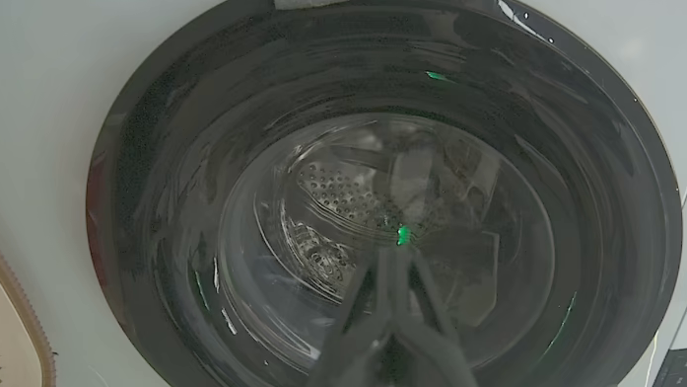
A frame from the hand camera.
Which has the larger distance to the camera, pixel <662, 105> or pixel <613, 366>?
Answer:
pixel <613, 366>
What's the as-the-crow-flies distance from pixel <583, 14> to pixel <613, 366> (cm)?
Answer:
31.8 cm
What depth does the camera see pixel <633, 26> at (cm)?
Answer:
32.5 cm
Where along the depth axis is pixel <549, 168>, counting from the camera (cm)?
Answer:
36.2 cm
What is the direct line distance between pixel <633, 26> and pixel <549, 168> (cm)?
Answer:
11.4 cm
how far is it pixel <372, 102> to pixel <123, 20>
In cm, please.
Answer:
19.3 cm
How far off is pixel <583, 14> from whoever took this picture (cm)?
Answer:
32.3 cm
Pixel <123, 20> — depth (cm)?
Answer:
38.3 cm
